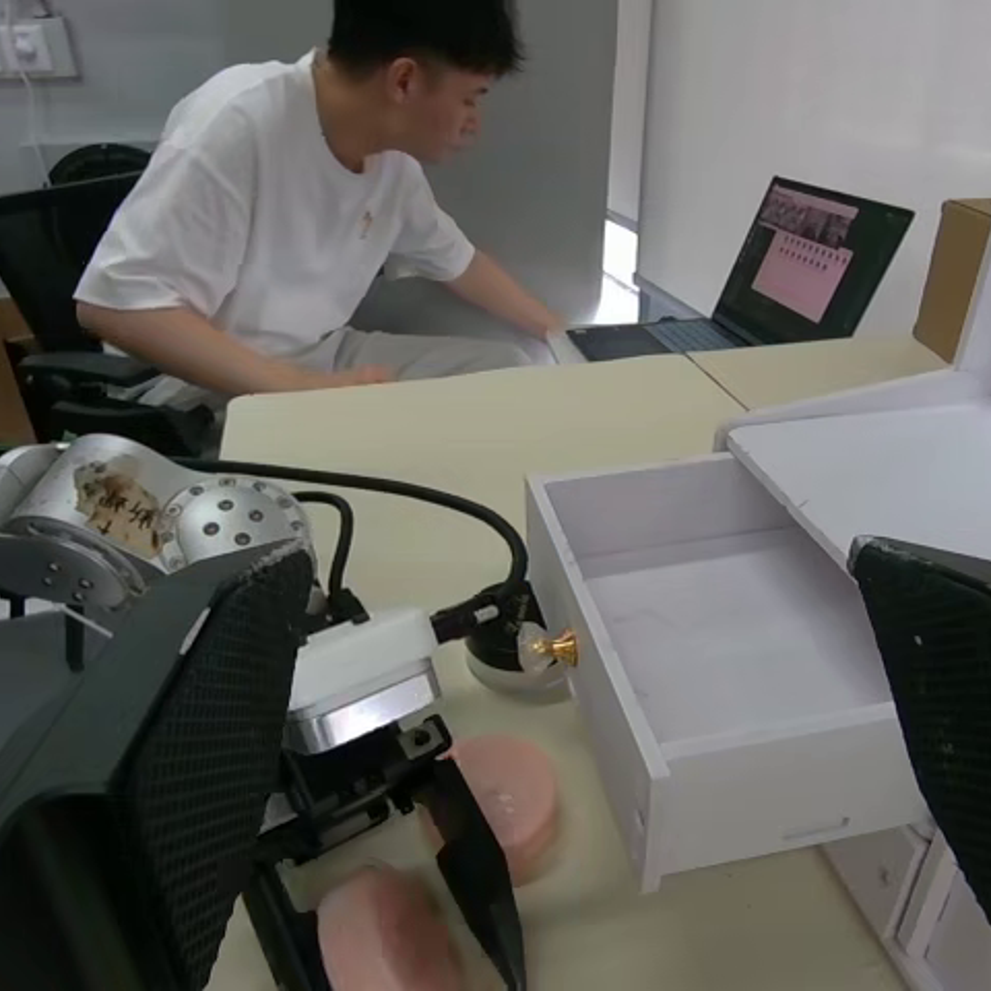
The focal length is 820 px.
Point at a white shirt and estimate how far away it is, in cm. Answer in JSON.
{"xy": [246, 226], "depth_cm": 95.6}
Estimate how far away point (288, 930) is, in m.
0.246
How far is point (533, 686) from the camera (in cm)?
36.1
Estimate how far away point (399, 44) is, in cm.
86.1
